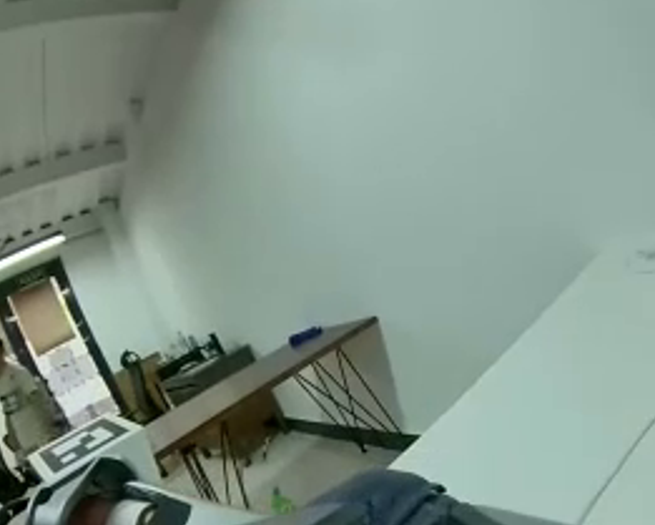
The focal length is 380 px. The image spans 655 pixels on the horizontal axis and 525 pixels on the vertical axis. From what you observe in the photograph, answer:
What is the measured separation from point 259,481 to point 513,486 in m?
2.17

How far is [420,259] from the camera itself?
1237mm

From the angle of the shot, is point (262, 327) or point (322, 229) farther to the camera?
point (262, 327)

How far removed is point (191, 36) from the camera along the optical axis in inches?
76.56

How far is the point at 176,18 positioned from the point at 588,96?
7.220 feet

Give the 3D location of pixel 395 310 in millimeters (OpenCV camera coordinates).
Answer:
(252, 178, 1406)

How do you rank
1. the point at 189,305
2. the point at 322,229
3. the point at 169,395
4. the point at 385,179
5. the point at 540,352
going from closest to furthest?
the point at 540,352 → the point at 385,179 → the point at 322,229 → the point at 169,395 → the point at 189,305

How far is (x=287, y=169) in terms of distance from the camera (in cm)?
164.0

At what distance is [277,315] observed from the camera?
6.966ft

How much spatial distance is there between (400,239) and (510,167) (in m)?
0.47

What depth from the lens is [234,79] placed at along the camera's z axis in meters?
1.75

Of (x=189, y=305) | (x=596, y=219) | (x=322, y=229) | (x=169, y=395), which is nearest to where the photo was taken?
(x=596, y=219)

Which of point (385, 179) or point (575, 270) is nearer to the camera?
point (575, 270)

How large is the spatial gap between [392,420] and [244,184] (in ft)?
4.42

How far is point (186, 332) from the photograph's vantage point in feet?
12.00

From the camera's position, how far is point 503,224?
0.97 m

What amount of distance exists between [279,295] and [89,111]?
7.196 ft

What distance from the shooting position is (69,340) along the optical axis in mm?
4160

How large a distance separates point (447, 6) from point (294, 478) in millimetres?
2166

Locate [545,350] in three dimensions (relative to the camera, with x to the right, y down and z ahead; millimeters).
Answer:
(298, 117, 452)

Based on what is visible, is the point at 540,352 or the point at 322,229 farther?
the point at 322,229

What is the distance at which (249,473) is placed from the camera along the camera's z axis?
220.1 centimetres

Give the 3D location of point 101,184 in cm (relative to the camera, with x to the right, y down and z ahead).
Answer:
(-239.3, -85.4, 392.6)
